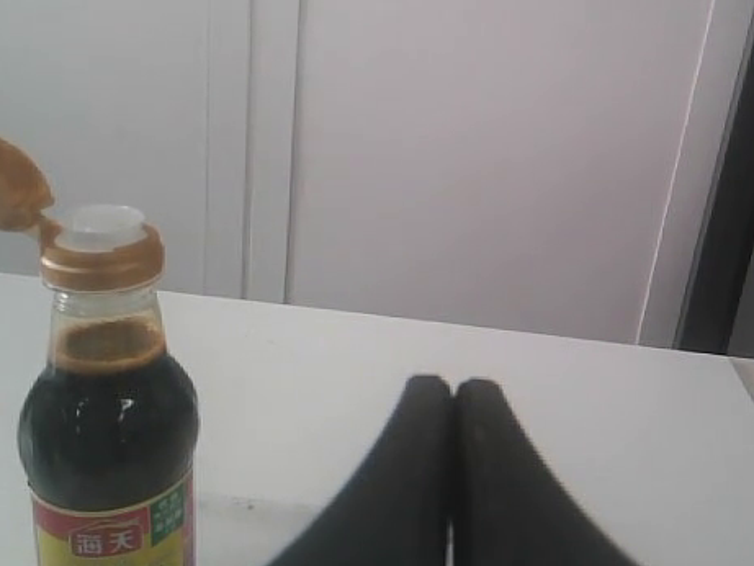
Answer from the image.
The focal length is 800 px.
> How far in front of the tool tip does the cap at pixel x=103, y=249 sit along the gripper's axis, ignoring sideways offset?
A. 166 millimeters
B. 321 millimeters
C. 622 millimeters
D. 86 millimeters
A
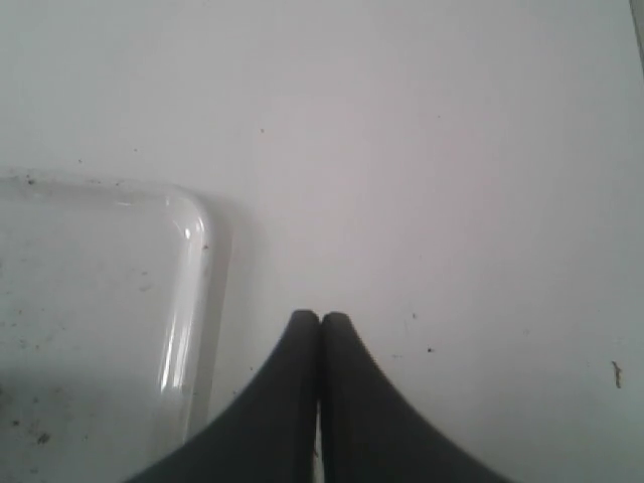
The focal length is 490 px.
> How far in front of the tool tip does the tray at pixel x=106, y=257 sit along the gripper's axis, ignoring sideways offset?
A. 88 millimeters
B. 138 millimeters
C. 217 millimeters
B
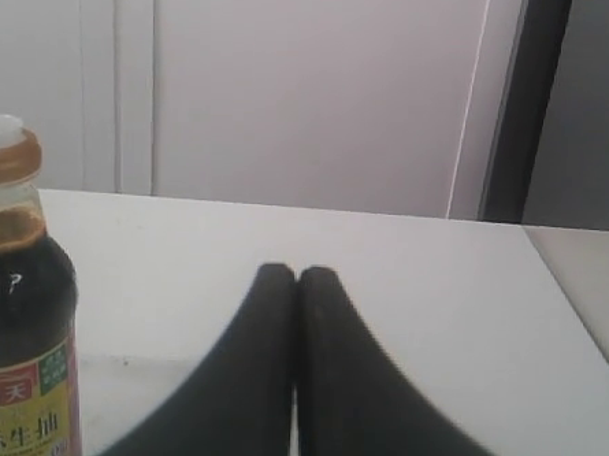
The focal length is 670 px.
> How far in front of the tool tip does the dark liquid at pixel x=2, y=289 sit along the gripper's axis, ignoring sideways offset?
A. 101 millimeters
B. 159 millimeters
B
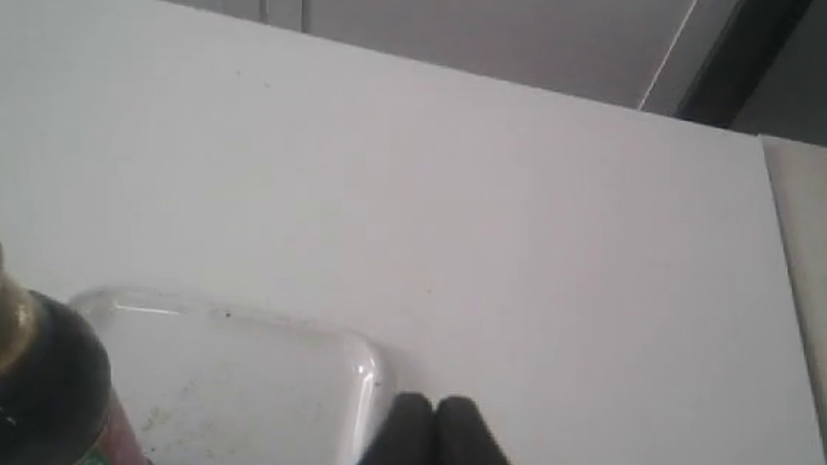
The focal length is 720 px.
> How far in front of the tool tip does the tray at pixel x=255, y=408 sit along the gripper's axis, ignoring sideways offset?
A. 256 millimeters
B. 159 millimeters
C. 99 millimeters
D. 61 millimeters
A
